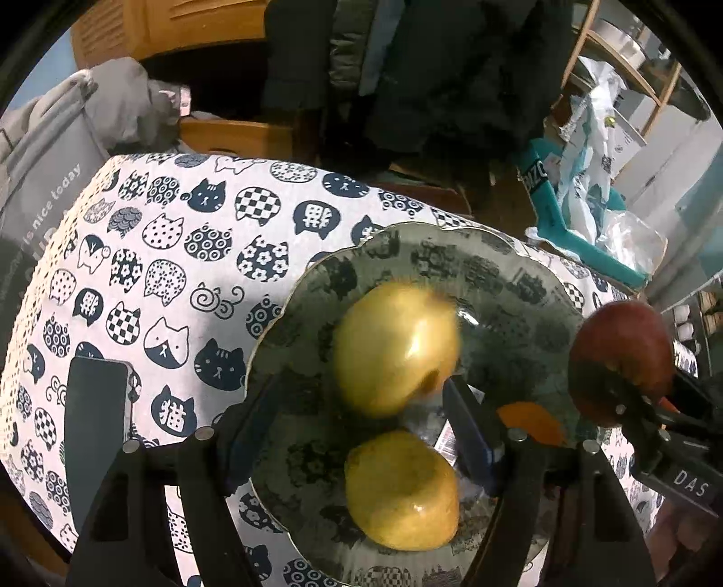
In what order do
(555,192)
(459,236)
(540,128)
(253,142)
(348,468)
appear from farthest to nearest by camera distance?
(253,142) → (555,192) → (540,128) → (459,236) → (348,468)

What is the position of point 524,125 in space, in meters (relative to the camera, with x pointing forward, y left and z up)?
(0.323, -0.270, 0.294)

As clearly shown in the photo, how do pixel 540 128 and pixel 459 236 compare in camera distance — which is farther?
pixel 540 128

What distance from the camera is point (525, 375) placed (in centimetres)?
19.4

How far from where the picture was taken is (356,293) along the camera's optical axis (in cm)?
20.3

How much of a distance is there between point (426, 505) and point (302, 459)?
88 mm

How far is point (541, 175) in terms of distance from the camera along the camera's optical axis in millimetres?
353

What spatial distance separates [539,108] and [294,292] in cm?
45.9

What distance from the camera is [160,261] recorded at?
18.4 cm

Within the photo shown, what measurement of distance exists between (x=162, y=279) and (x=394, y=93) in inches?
13.21

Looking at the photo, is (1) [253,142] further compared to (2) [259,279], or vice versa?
(1) [253,142]

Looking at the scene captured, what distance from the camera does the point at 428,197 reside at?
593 millimetres

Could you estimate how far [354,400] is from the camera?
0.14 metres

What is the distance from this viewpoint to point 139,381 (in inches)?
6.00

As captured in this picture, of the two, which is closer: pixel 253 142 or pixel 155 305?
pixel 155 305

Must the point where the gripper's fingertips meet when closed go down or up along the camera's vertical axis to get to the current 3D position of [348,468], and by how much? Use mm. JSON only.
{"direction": "down", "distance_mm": 50}

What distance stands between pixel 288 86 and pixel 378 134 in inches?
6.40

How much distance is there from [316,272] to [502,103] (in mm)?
421

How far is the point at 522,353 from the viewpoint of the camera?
7.96 inches

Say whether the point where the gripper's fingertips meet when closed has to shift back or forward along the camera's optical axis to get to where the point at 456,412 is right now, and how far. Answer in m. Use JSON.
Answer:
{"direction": "back", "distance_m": 0.040}

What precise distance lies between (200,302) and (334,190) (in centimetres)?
14.0

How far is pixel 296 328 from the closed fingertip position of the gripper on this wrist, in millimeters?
72

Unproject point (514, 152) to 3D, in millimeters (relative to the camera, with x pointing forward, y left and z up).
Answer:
(383, -275, 271)

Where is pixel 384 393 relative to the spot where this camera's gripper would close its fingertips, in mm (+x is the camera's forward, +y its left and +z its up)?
(2, -13, -9)

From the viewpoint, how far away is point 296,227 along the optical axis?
0.694ft

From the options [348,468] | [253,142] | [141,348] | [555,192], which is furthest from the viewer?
[253,142]

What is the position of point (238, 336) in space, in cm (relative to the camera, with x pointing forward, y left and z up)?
(18.3, 8.6, -2.2)
